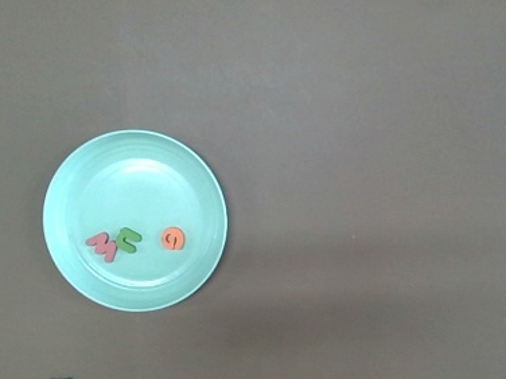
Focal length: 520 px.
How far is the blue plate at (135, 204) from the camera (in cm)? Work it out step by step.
Physical size ≈ 19.8 cm
Edges: (43, 221), (226, 221)
Size in pixels = 226 − 43 = 183 px
Depth = focal length × physical size ÷ size in pixels = 520 × 19.8 ÷ 183 = 56.3 cm
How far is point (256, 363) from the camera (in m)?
0.601
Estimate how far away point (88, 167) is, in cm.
57.2
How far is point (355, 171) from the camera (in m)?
0.581
